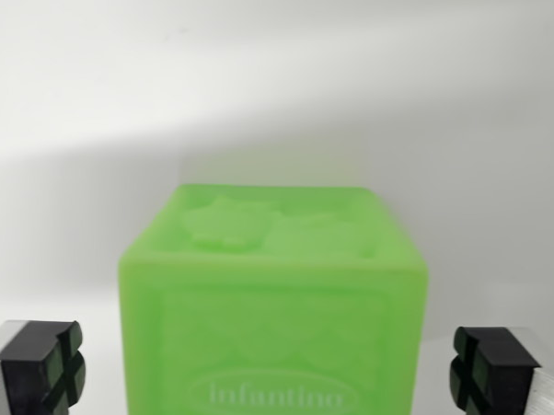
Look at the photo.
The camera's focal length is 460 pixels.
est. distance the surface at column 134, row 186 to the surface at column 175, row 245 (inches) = 1.9
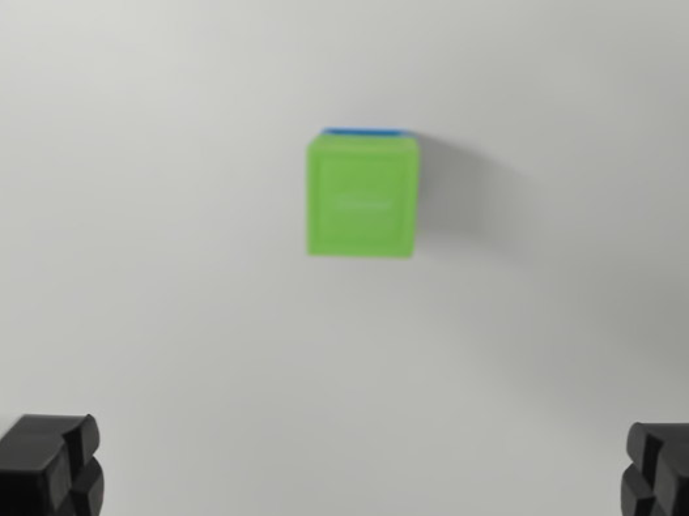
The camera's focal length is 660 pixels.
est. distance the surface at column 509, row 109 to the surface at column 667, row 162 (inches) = 4.2
